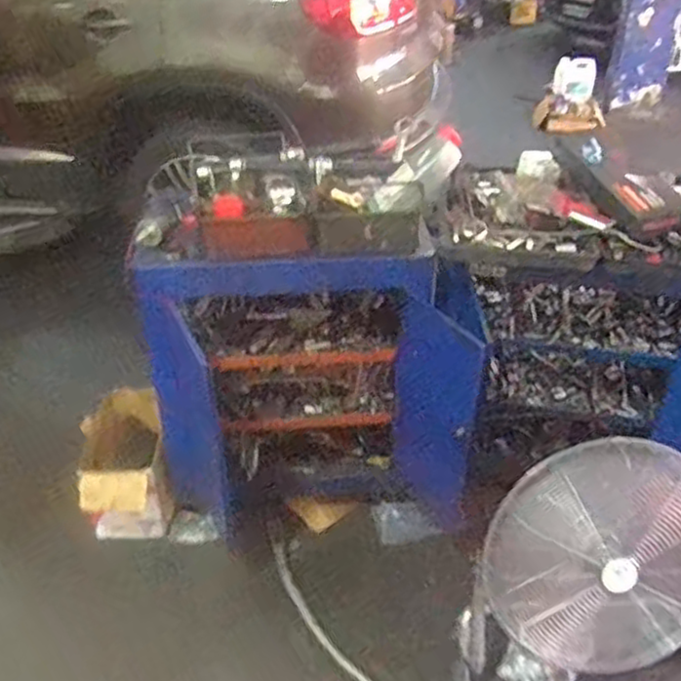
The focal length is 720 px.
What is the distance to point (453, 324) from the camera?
1.667 m

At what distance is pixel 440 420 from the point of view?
191.1cm

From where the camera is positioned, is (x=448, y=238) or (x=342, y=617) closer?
(x=448, y=238)

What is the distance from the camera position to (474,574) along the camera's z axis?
163.0 centimetres

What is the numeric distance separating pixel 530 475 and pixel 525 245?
491 millimetres

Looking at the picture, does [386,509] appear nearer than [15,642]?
Yes

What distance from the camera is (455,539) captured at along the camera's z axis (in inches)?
78.41

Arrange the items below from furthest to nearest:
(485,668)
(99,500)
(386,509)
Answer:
(386,509)
(99,500)
(485,668)

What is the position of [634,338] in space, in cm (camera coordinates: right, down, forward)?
(74.4, -0.6, 182.9)

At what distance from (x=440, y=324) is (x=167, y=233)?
25.88 inches

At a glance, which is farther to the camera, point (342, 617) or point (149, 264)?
point (342, 617)

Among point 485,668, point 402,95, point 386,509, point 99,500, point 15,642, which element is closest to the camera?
point 485,668

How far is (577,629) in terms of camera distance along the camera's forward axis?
1.607 m

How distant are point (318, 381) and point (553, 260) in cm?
67.4

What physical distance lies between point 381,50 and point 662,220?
155.6cm

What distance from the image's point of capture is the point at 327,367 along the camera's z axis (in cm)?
181.9

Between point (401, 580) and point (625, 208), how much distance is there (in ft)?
3.644

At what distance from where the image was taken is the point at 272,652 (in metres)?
1.712

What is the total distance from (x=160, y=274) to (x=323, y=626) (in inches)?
35.76

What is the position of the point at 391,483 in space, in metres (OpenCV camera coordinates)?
(0.143, 0.398, 2.012)

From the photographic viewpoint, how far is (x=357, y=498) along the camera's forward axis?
6.645 feet

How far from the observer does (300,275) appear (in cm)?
180.2

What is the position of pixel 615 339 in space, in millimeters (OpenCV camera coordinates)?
(701, -4, 1846)
